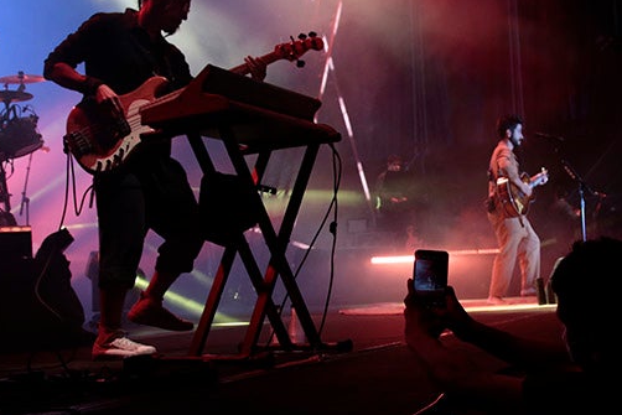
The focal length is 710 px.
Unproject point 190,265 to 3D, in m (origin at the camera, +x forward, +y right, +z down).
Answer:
(3.41, -0.54, 0.28)

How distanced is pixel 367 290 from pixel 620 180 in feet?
11.3

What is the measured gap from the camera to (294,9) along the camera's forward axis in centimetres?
1307

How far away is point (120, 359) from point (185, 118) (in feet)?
3.57

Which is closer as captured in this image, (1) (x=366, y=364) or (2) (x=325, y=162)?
(1) (x=366, y=364)

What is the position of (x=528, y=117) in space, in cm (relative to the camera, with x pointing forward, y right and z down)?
(928, 291, -122)

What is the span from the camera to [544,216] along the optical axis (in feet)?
28.6

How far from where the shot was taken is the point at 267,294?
310cm

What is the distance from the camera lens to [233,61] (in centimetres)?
1356

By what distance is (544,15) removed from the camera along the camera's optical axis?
29.6ft

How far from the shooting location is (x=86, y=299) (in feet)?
35.8

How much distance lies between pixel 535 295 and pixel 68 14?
34.2 ft

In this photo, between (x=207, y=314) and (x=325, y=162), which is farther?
(x=325, y=162)

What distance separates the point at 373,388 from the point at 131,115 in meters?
1.61

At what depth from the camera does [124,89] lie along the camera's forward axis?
337cm

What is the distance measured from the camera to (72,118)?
3.21 m

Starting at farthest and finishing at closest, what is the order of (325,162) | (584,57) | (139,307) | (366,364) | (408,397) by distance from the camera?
(325,162)
(584,57)
(139,307)
(366,364)
(408,397)

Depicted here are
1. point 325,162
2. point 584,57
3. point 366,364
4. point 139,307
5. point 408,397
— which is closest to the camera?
point 408,397

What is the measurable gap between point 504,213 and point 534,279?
89 centimetres

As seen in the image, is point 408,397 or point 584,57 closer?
point 408,397

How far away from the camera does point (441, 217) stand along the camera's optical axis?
1019 cm

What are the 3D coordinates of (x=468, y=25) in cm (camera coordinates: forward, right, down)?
(1039, 233, -266)

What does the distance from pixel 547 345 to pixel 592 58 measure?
7.21 meters
